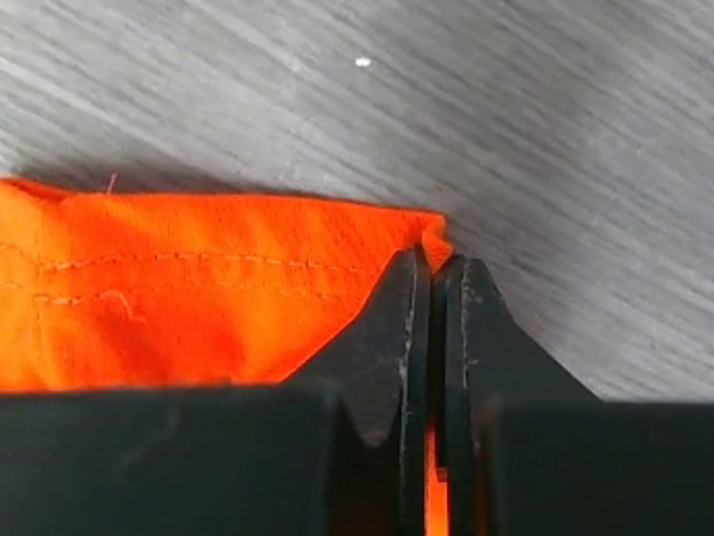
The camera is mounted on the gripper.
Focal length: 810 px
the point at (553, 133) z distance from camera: 0.143 m
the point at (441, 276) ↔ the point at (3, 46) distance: 0.088 m
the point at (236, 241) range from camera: 0.154 m
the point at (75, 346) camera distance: 0.158 m
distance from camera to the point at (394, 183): 0.149 m
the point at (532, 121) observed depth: 0.142 m
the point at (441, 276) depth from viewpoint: 0.141 m
